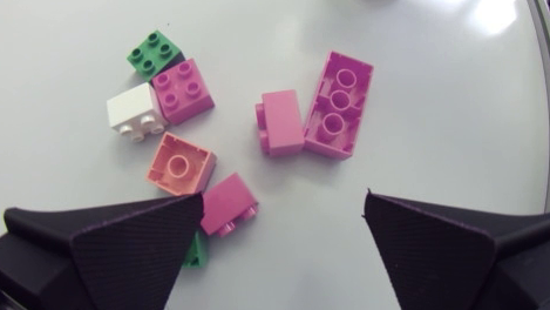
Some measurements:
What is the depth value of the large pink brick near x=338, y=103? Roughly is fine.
6 in

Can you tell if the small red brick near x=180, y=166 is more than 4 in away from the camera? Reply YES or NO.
YES

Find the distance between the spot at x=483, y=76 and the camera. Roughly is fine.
7 in

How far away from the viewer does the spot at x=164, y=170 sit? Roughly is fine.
6 in

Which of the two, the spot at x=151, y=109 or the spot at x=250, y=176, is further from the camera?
The spot at x=250, y=176

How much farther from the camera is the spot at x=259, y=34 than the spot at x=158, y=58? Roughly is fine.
1 in

